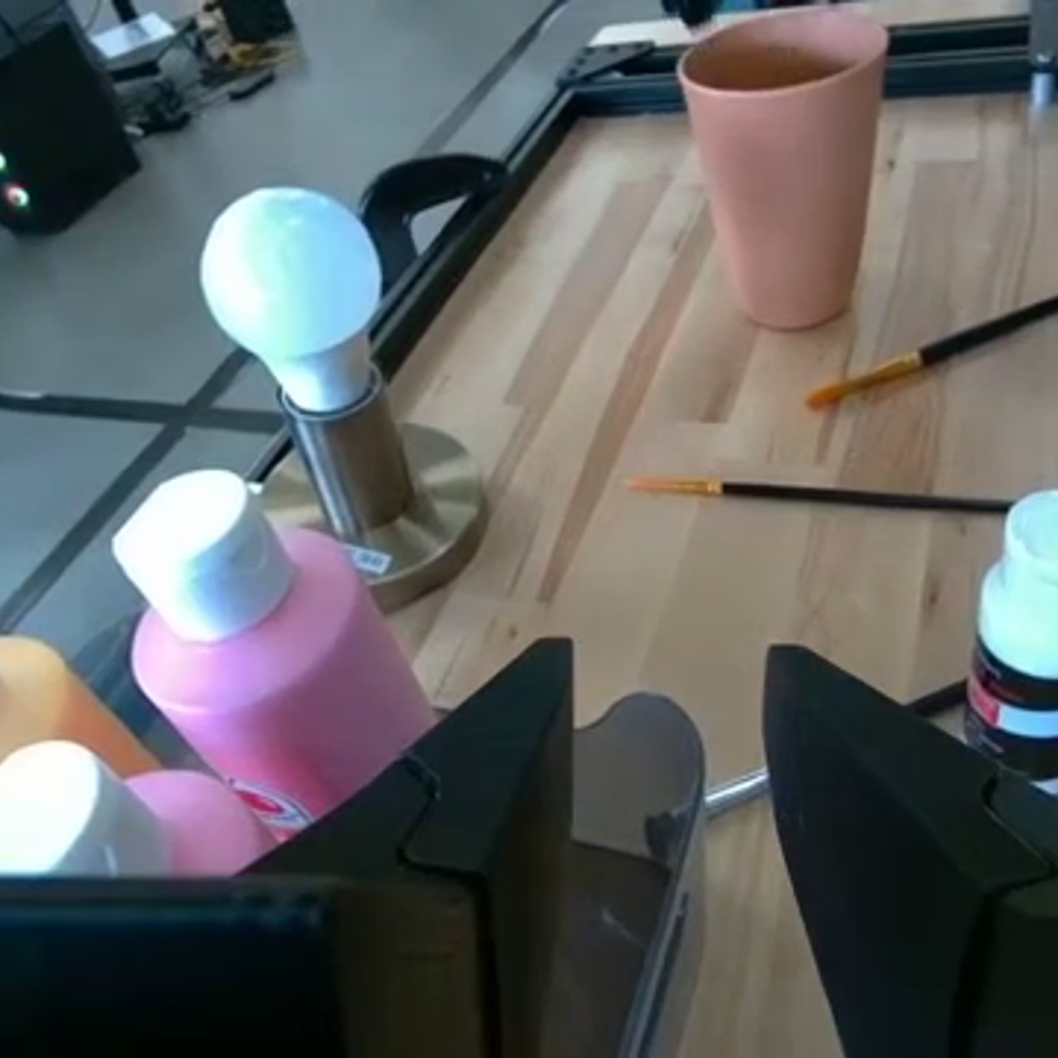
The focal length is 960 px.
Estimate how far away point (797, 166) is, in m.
0.393
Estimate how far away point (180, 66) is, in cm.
378.3
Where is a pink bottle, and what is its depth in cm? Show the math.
Location: (245, 662)
Edge pixels: (170, 718), (347, 559)
Span in the image = √((347 − 170)² + (718 − 559)²) = 238 px
Real span ≈ 4.8 cm
Distance = focal length × real span / span in the image = 960 × 4.8 / 238 = 19.4 cm
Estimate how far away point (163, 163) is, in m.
3.315
